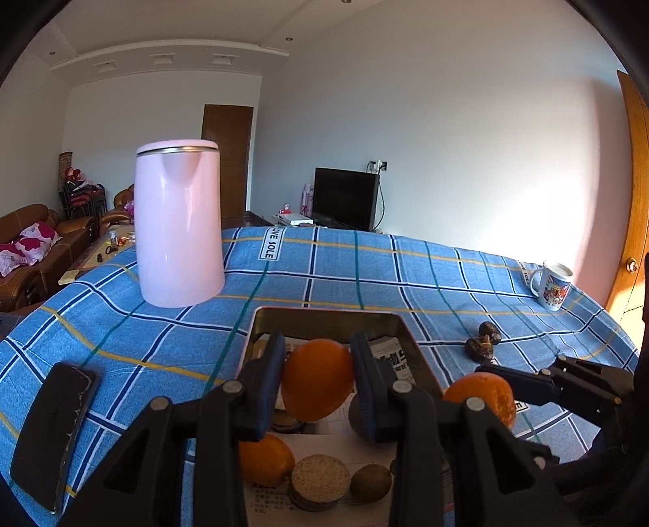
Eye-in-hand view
[INFO] camera range to the brown fruit near (370, 483) (cm): 11
[INFO] the blue checked cloth near (365, 268) rearward offset from the pink kettle near (179, 227) (cm): 17
[INFO] dist the brown fruit near (370, 483) to the spot at pixel (338, 153) (cm): 237
[INFO] the pink tin box near (325, 314) z distance from camera (cm): 25
[INFO] farther from lens, the spot at pixel (207, 98) or the spot at pixel (296, 368): spot at pixel (207, 98)
[INFO] depth order the spot at pixel (292, 112) vs the spot at pixel (382, 380) - farther: spot at pixel (292, 112)
